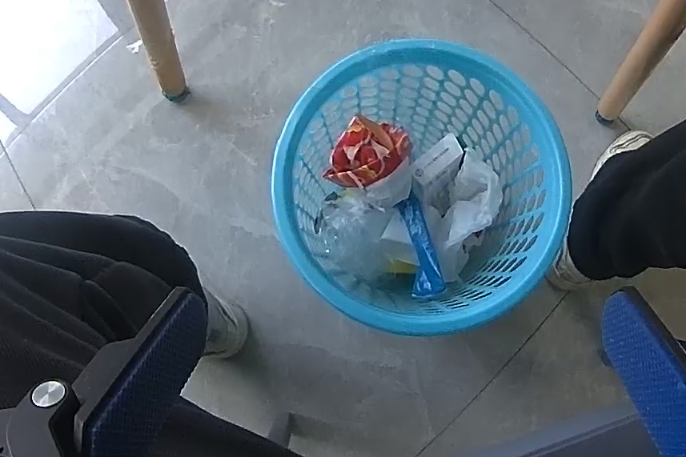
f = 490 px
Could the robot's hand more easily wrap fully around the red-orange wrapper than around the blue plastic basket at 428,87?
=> Yes.
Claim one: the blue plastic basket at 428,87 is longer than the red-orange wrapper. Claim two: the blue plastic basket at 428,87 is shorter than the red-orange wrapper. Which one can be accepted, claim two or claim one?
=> Claim one.
